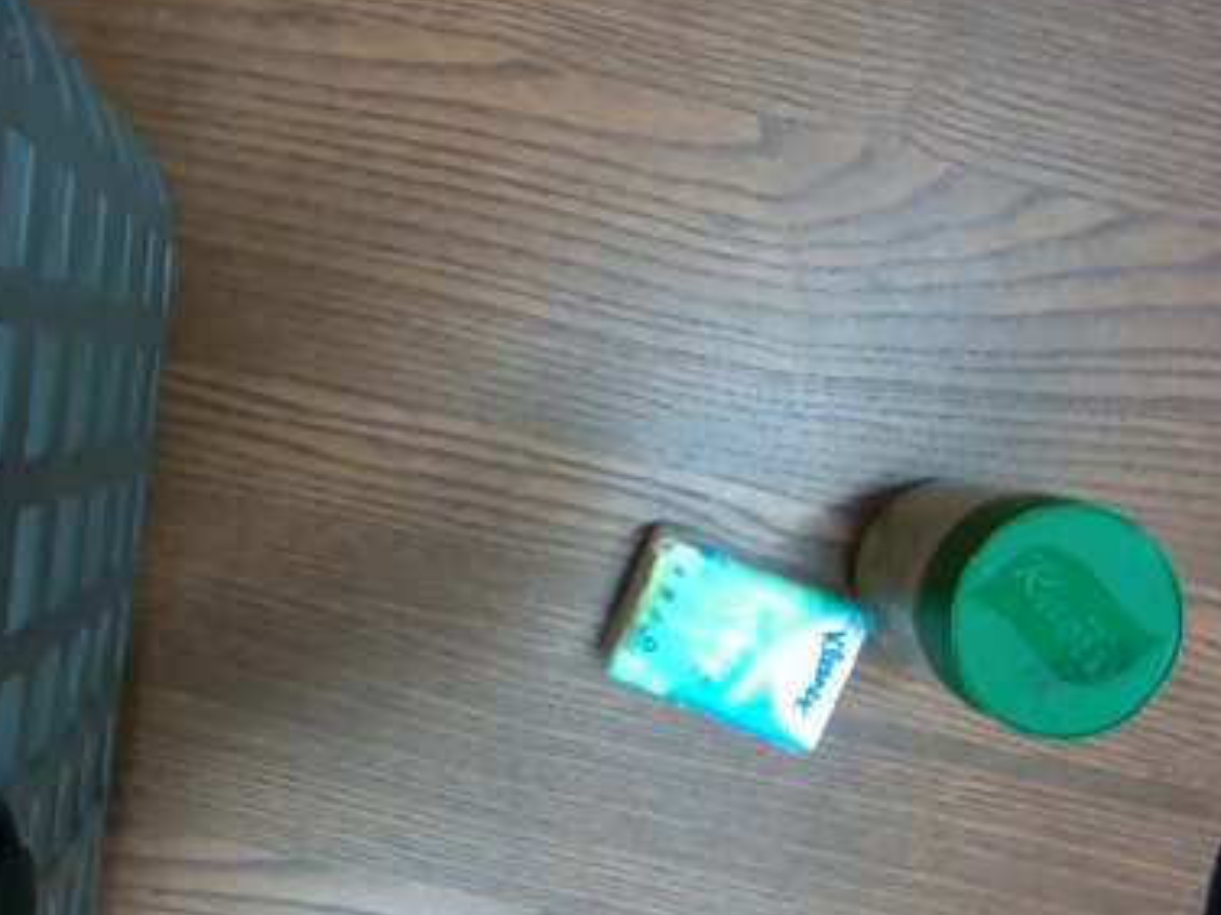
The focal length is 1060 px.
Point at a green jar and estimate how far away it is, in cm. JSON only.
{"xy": [1014, 582], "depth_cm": 28.2}
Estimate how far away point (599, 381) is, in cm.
35.9
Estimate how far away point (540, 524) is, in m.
0.362
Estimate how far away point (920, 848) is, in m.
0.375
